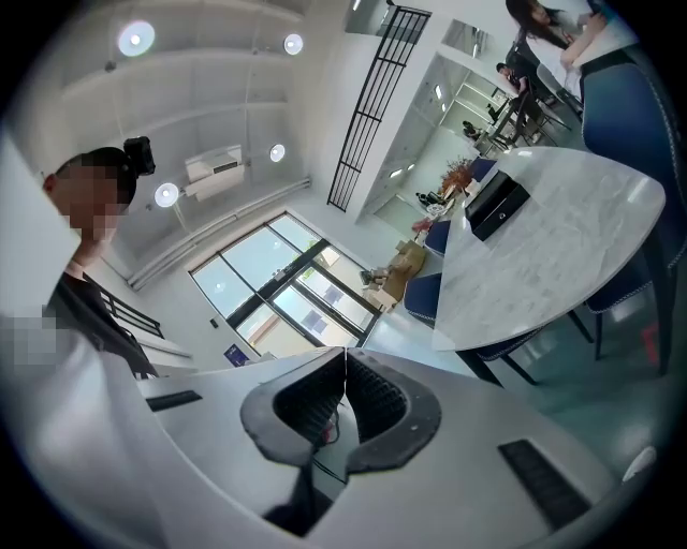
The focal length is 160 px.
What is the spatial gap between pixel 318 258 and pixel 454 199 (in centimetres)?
342.0

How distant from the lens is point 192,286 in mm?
2814

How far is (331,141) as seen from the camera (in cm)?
377.3

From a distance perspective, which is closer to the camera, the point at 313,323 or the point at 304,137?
the point at 313,323

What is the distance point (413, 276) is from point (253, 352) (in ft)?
12.320

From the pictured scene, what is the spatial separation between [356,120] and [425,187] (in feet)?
11.546

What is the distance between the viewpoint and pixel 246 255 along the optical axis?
3.858 metres

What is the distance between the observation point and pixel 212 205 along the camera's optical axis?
3467 millimetres

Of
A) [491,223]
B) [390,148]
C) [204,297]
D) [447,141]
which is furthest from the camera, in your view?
[447,141]

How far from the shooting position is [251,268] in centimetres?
373.0

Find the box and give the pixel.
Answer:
(498,204)

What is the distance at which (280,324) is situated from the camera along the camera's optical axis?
332.1cm

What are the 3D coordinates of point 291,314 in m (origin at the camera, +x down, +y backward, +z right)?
(1.049, -3.499, -1.174)

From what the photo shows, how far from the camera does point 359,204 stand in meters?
4.779

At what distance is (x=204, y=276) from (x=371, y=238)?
473.6cm

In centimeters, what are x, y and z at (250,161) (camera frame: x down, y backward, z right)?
(-293.2, -361.3, -253.5)

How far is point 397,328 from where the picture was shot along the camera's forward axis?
3248mm

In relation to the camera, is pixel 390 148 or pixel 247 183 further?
pixel 247 183
